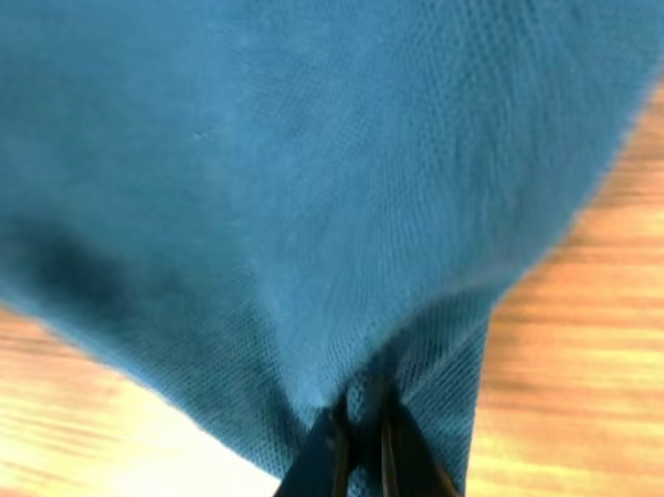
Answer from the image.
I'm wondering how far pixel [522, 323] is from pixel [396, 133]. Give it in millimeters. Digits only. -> 46
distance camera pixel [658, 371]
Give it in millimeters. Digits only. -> 90
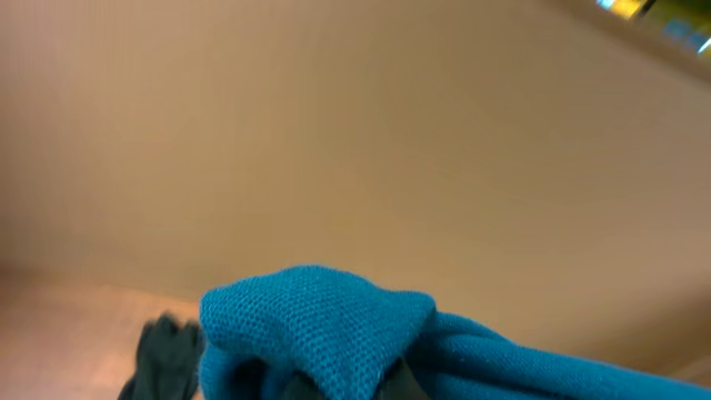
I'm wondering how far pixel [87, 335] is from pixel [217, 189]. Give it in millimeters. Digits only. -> 377
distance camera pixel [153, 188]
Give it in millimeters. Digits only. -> 624
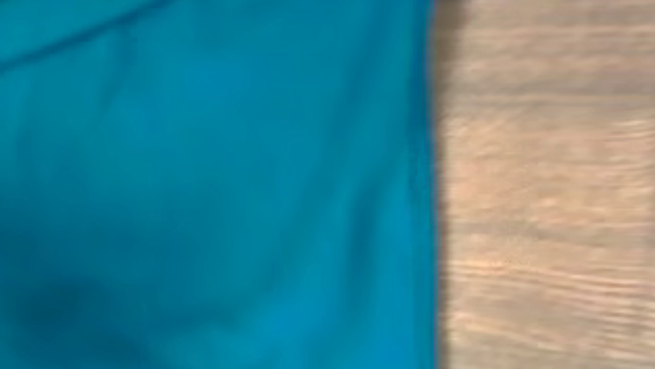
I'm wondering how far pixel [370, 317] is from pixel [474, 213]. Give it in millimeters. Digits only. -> 69
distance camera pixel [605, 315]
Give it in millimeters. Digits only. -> 289
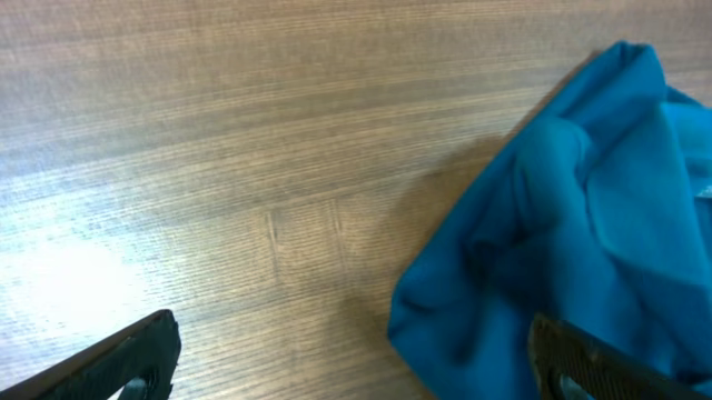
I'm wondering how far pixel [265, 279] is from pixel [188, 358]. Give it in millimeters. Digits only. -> 53
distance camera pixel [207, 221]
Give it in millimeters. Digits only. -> 190
